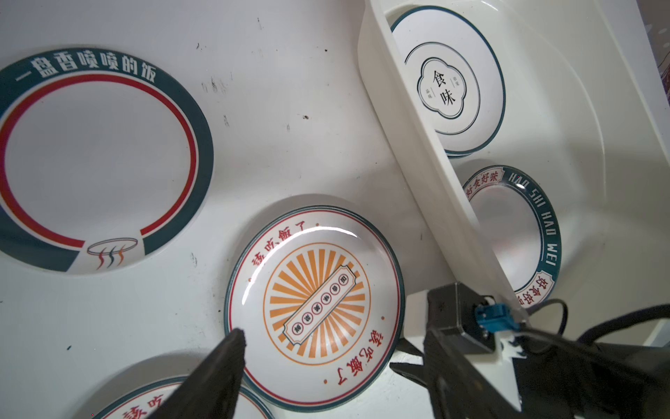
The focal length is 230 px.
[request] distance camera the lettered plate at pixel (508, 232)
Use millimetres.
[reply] It's about 314 mm away.
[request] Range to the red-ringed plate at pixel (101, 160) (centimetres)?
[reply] 20.9 cm.
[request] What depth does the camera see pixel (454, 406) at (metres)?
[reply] 0.075 m.
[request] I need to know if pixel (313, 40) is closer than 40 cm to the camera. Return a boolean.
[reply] true
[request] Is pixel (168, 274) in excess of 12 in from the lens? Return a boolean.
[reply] false
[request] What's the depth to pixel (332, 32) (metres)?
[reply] 0.289 m, roughly.
